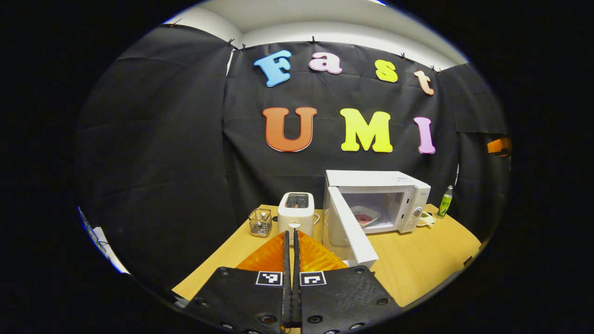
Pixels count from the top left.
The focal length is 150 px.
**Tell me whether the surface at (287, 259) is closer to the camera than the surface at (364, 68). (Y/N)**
Y

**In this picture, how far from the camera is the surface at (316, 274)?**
6.4 cm

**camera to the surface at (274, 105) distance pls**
83.7 cm

